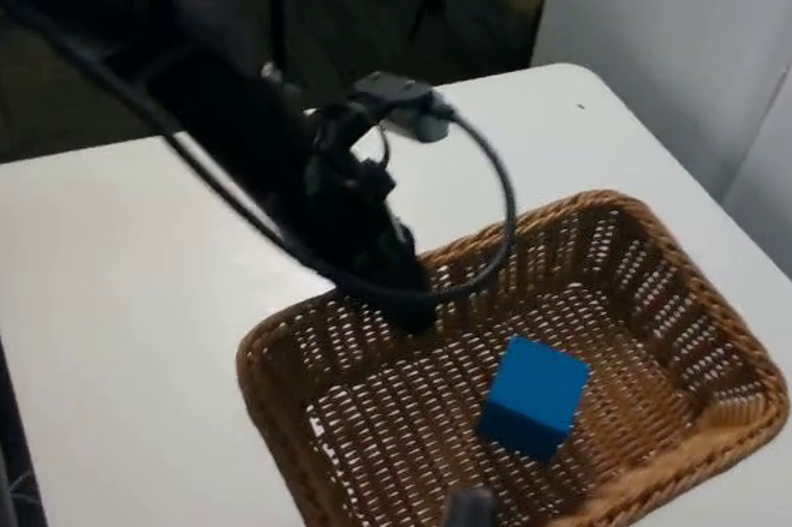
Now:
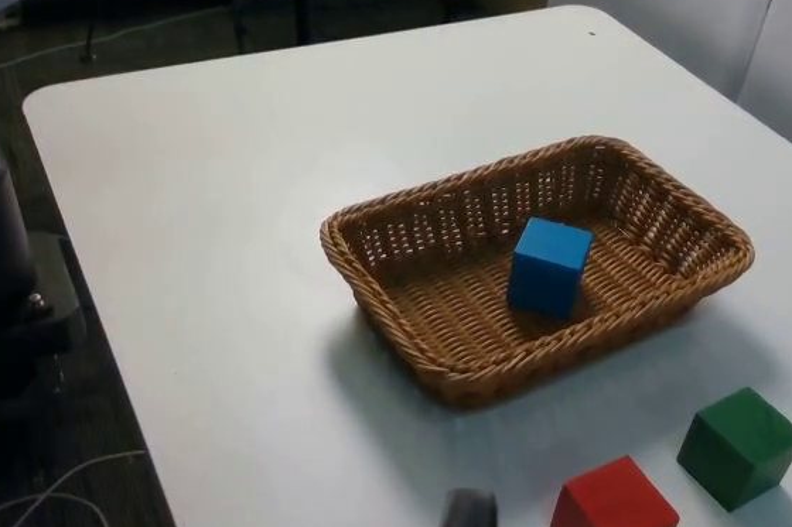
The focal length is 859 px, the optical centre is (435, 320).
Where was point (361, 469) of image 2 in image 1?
out of view
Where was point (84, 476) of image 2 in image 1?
hidden
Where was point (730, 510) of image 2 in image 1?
out of view
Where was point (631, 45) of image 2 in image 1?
[621, 122]
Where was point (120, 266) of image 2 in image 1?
[55, 425]
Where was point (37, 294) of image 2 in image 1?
out of view
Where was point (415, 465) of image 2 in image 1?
out of view
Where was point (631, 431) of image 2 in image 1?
out of view
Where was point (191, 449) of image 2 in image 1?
out of view
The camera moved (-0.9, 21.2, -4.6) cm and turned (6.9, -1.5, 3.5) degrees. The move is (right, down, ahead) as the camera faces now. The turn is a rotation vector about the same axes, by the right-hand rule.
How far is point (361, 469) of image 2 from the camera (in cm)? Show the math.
Same point in image 1: out of view, so can't triangulate
Depth ≈ 55.4 cm
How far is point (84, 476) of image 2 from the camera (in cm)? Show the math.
Same point in image 1: hidden, so can't triangulate
Depth ≈ 137.4 cm
